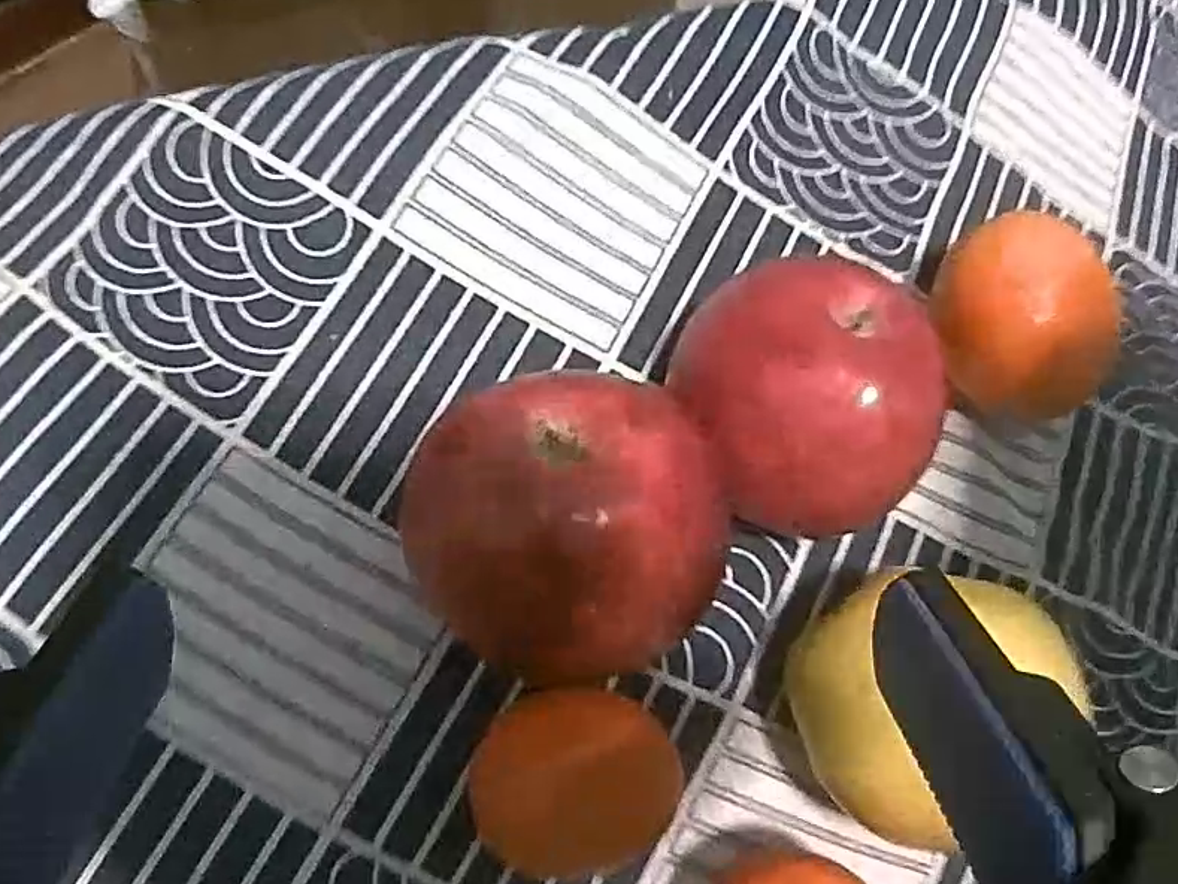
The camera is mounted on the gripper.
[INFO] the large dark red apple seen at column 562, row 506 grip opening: 0.066 m
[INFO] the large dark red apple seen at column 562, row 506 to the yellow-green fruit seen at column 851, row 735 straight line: 0.085 m
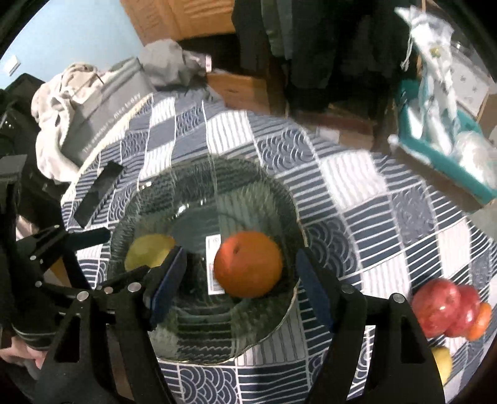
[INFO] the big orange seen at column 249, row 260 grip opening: 0.063 m
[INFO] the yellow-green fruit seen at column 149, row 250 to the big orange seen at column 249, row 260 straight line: 0.109 m
